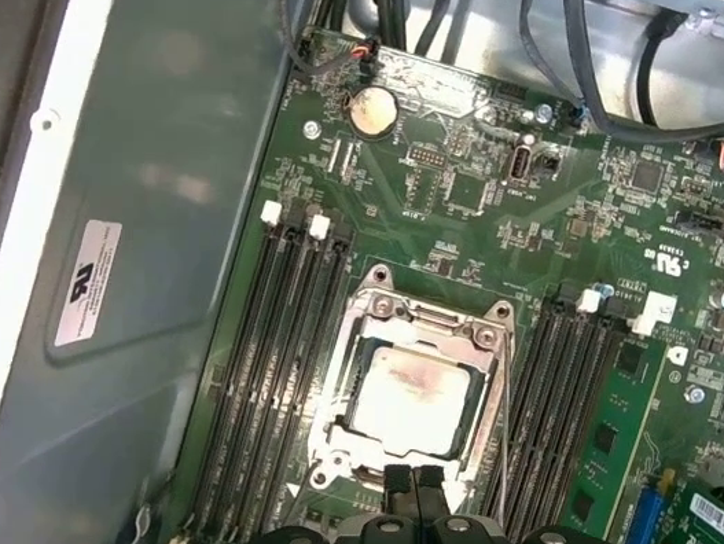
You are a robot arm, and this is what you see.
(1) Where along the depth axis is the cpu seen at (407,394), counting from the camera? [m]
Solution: Approximately 0.230 m.
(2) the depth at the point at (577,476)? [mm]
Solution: It's roughly 227 mm from the lens.
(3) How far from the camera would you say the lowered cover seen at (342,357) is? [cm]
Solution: Its depth is about 23.8 cm.
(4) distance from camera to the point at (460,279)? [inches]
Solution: Roughly 9.3 in.
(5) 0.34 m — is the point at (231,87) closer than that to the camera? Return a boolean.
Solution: true
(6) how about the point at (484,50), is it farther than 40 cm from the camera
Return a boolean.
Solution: false
